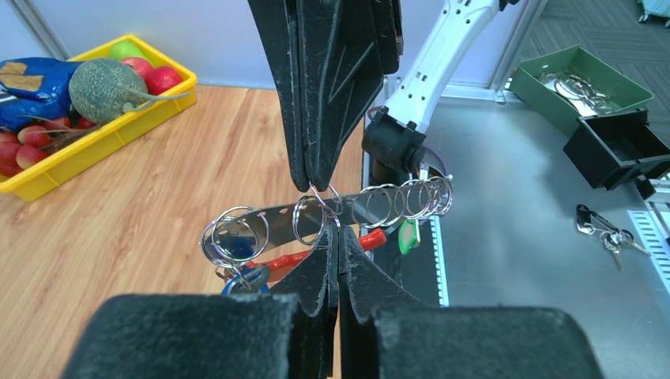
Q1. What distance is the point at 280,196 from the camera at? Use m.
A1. 0.592 m

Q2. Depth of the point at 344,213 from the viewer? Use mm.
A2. 159 mm

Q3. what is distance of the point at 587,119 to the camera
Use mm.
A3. 609 mm

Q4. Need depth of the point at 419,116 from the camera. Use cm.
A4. 47.5 cm

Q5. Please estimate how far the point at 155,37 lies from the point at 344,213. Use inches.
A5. 31.9 in

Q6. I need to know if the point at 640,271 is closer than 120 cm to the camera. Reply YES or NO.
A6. YES

